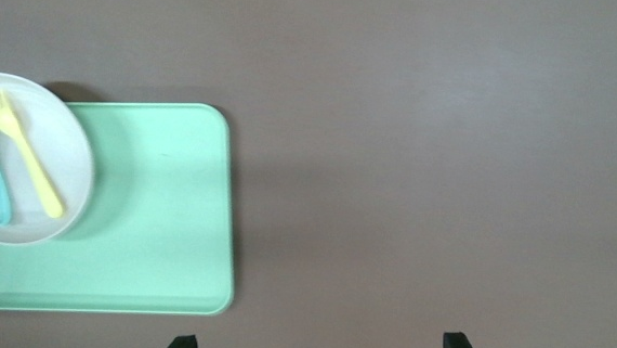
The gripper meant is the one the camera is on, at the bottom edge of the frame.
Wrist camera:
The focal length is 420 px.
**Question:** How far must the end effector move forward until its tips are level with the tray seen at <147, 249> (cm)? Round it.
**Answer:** around 36 centimeters

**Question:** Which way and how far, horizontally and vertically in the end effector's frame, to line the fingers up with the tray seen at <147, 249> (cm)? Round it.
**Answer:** left 24 centimeters, down 6 centimeters

